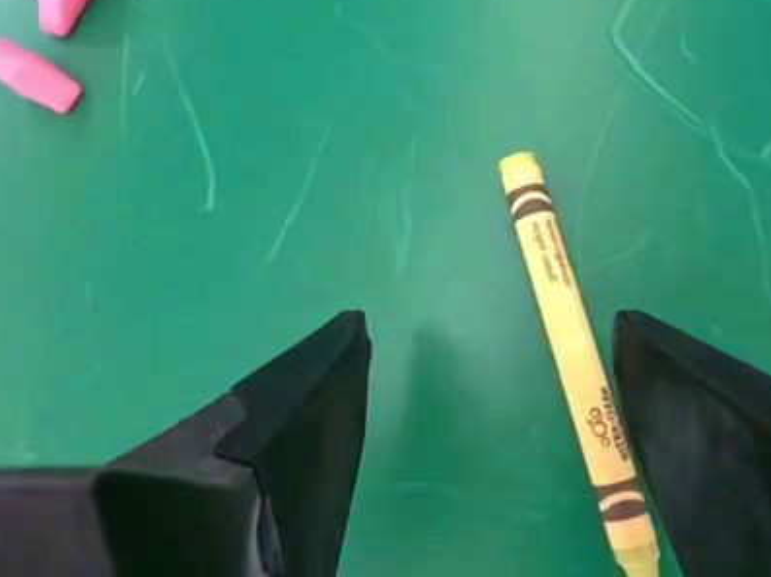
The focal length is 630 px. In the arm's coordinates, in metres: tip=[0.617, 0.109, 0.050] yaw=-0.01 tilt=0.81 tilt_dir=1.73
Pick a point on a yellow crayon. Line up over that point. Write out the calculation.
Yellow crayon: at (575, 352)
Where the gripper would land: (501, 370)
Offset right in the picture ≈ 0.015 m
Offset up in the picture ≈ 0.001 m
Picture right, in the arm's axes = (cos(yaw), sin(yaw)) = (cos(-0.01), sin(-0.01)) = (1.000, -0.010)
Picture up, in the arm's axes = (-sin(yaw), cos(yaw)) = (0.010, 1.000)
Move = offset right * picture right + offset up * picture up = 0.015 * (1.000, -0.010) + 0.001 * (0.010, 1.000) = (0.015, 0.001) m
New position = tip + move = (0.617, 0.109) + (0.015, 0.001) = (0.632, 0.110) m
Length of the move = sqrt(0.015^2 + 0.001^2) = 0.015 m
Lined up to begin with (within 0.02 m)? 0.015 < 0.02, so yes
